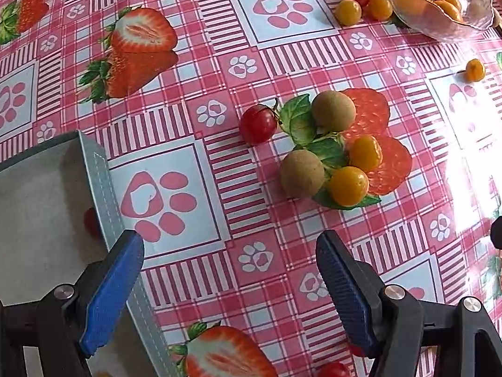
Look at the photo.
In the camera image, the red fruit at (91, 223) is absent from which side of the red cherry tomato at (257, 125): right or left?
Right.
Counting pixel columns from the left edge, does the red cherry tomato at (257, 125) sit in a lower-numbered column than the red fruit at (91, 223)?
No.
